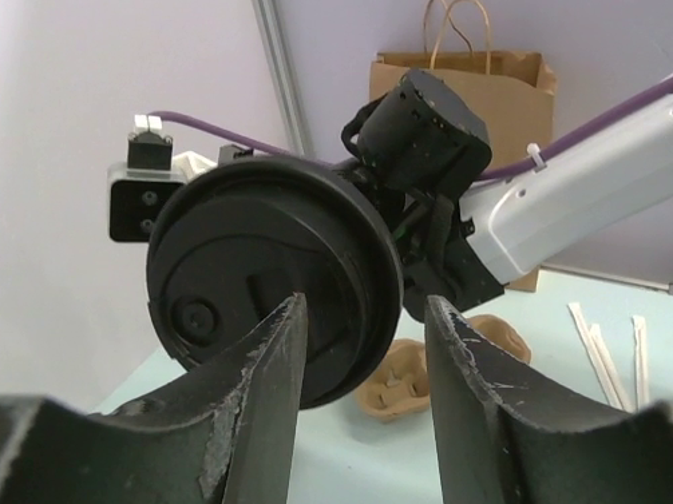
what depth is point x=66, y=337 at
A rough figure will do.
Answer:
Seen from the camera, point x=66, y=337 lies at a depth of 67 centimetres.
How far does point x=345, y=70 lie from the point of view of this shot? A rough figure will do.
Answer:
The distance from the camera to point x=345, y=70 is 85 centimetres.
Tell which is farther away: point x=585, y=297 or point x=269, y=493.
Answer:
Seen from the camera, of point x=585, y=297 and point x=269, y=493 the further one is point x=585, y=297.
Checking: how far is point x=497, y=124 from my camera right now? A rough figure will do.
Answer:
The distance from the camera to point x=497, y=124 is 64 centimetres.
